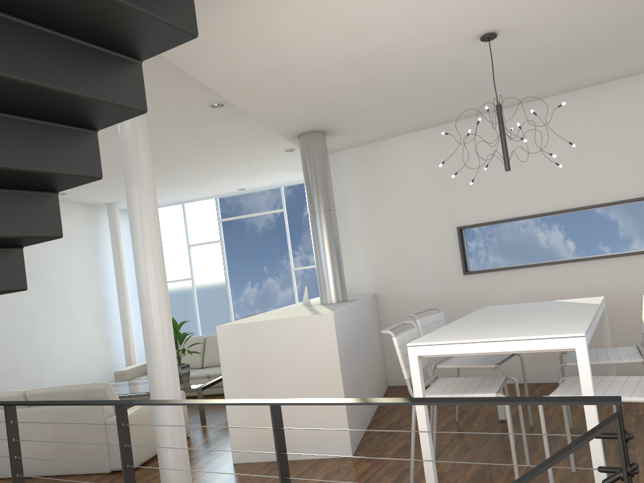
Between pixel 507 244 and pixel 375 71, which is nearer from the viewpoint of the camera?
pixel 375 71

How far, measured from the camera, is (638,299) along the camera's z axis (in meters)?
4.05

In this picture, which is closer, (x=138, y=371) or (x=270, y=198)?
(x=138, y=371)

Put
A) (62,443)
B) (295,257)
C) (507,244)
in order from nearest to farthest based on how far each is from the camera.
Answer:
(62,443) < (507,244) < (295,257)

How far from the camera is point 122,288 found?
741cm

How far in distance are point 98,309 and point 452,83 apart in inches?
219

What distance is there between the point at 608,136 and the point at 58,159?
3.81 m

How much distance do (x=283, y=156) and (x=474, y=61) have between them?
305cm

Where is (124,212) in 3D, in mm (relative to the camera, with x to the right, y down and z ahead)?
(-2905, -644, 8187)

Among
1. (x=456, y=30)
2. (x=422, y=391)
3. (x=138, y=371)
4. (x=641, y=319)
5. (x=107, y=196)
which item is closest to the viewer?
(x=422, y=391)

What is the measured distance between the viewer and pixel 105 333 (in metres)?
7.38

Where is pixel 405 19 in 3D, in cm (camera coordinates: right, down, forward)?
(39, -110, 260)

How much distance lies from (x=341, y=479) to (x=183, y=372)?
2.41m

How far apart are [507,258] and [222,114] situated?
2565mm

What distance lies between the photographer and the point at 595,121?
4.15m

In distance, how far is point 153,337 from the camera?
2756 mm

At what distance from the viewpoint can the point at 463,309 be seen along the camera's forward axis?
4682 mm

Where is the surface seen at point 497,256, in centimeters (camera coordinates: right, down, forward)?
(146, 1, 462)

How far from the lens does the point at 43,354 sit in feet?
20.5

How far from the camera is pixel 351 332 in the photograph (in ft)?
12.2

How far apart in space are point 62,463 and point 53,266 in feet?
11.6

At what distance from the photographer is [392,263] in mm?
4987

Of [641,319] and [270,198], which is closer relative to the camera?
[641,319]
